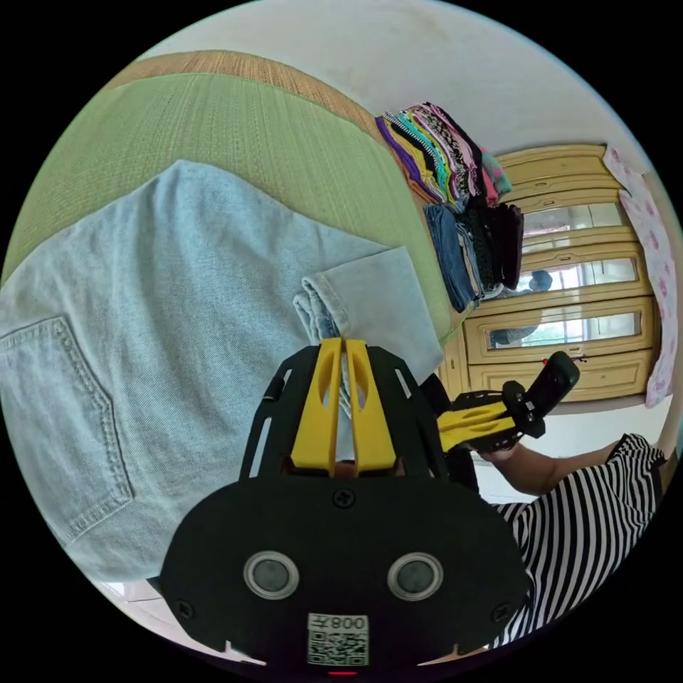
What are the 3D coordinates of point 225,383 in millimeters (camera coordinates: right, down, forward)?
(-109, 31, 160)

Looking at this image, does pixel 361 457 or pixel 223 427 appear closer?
pixel 361 457

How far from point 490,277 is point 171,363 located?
118.2 cm

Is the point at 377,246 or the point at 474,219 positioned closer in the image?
the point at 377,246

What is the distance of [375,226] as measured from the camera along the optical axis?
374 mm

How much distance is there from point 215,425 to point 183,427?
2.9 cm

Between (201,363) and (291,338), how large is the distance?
3.73 inches

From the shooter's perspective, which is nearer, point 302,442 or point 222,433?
point 302,442

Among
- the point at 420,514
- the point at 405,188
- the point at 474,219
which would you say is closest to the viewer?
the point at 420,514

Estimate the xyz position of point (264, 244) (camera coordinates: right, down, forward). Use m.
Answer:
(-0.090, -0.114, 0.191)

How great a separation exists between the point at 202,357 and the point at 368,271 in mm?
257

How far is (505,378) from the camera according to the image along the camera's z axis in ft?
4.296

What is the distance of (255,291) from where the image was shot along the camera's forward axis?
18.3 centimetres

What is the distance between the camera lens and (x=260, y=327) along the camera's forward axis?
18.7cm

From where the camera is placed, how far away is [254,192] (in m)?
0.159

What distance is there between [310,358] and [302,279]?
130mm

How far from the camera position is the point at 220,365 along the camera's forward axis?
158 millimetres

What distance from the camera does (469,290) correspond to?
811mm

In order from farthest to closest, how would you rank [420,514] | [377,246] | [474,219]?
1. [474,219]
2. [377,246]
3. [420,514]

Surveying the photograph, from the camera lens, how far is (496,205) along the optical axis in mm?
716

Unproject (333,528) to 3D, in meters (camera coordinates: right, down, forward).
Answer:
(-0.004, 0.047, 0.040)

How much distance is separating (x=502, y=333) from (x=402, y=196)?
4.314 ft

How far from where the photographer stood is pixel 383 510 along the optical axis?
4.4cm
